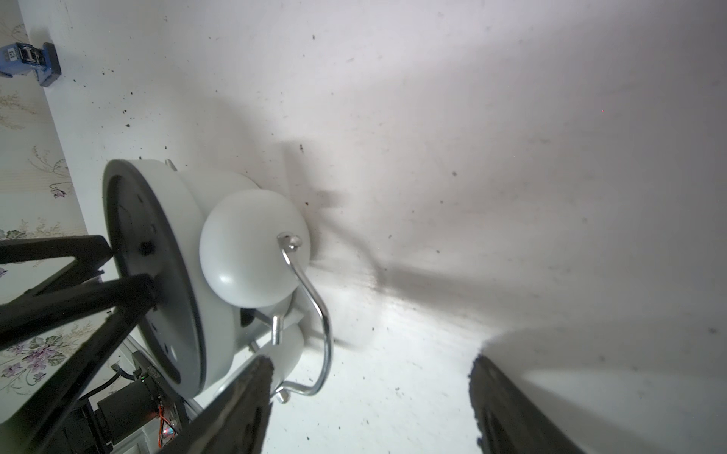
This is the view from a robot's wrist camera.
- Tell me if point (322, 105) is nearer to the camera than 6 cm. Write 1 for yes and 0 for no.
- 0
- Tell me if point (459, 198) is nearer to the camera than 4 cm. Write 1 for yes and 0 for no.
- 0
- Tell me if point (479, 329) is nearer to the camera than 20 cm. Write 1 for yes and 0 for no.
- 1
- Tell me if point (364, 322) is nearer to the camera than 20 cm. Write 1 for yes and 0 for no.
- 1
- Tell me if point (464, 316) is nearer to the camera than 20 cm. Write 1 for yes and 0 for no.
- 1
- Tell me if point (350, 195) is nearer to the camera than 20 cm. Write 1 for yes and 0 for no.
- 1
